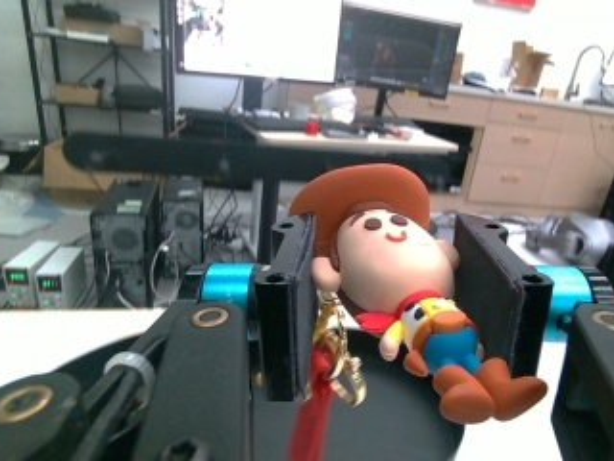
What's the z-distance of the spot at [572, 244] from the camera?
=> 198 cm
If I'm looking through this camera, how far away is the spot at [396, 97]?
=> 248 cm
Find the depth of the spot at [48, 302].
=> 145 cm
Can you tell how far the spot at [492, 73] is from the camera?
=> 299 cm
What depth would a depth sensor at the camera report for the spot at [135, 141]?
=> 26 cm
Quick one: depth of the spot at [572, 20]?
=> 293 cm
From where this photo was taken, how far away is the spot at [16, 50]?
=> 267 cm
